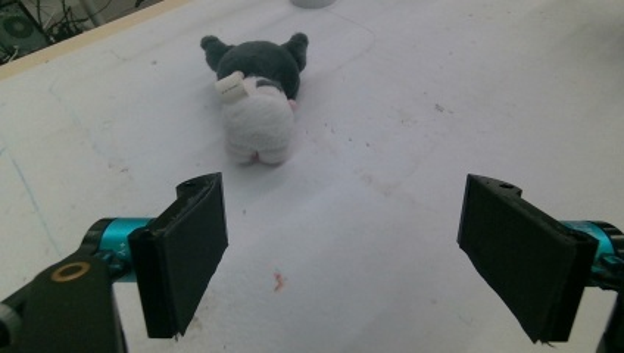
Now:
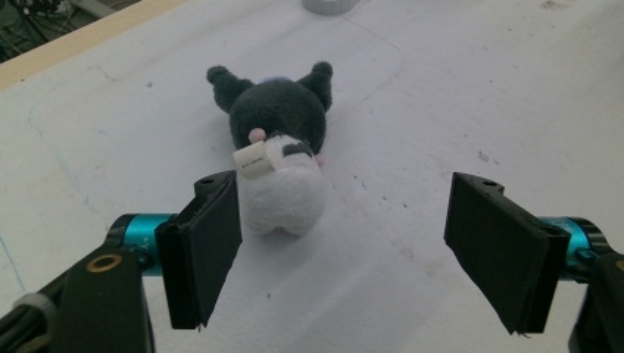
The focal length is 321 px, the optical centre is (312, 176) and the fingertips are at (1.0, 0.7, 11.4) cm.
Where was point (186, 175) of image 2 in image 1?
[180, 126]
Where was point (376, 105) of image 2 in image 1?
[348, 72]
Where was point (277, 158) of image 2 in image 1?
[251, 88]
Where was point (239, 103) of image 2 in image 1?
[224, 57]
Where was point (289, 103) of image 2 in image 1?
[265, 54]
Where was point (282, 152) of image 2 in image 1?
[255, 85]
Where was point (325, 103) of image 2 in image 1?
[300, 63]
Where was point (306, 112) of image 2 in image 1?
[280, 62]
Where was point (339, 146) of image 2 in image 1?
[313, 102]
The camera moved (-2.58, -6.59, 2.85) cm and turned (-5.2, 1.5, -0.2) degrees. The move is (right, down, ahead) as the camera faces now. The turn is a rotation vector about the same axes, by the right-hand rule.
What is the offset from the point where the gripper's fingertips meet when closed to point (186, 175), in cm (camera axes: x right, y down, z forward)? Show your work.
Match in image 1: (180, 126)
Lens distortion: small
Without the rotation = (180, 126) rotated by (5.2, -1.5, 0.2) degrees = (168, 94)
Shift in y = 94 − 175 = -81 px
Pixels from centre = 94 − 176 = -82 px
Depth = (focal length × move down − pixels from centre × move ahead) / shift = (321 × (-6.59) − (-82) × 2.85) / (-81) = (-2115.39 − (-233.7)) / (-81) = -1881.69 / (-81) = 23.2 cm
Right of the camera = (x − centre x) × depth / focal length = (186 − 312) × 23.2 / 321 = -9.1 cm
Down from the camera = (y − centre y) × depth / focal length = (175 − 176) × 23.2 / 321 = -0.1 cm
Offset = (right, down, depth) − fingertips = (-9.1, -0.1, 23.2) − (1.0, 0.7, 11.4) = (-10.1, -0.8, 11.8) cm
Between the fingers? no
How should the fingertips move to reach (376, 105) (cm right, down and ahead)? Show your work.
Match in image 1: (348, 72)
Lens distortion: small
Without the rotation = (348, 72) rotated by (5.2, -1.5, 0.2) degrees = (341, 39)
Shift in y = 39 − 105 = -66 px
Pixels from centre = 39 − 176 = -137 px
Depth = (focal length × move down − pixels from centre × move ahead) / shift = (321 × (-6.59) − (-137) × 2.85) / (-66) = (-2115.39 − (-390.45)) / (-66) = -1724.94 / (-66) = 26.1 cm
Right of the camera = (x − centre x) × depth / focal length = (376 − 312) × 26.1 / 321 = 5.2 cm
Down from the camera = (y − centre y) × depth / focal length = (105 − 176) × 26.1 / 321 = -5.8 cm
Offset = (right, down, depth) − fingertips = (5.2, -5.8, 26.1) − (1.0, 0.7, 11.4) = (4.2, -6.5, 14.7) cm
Between the fingers? no
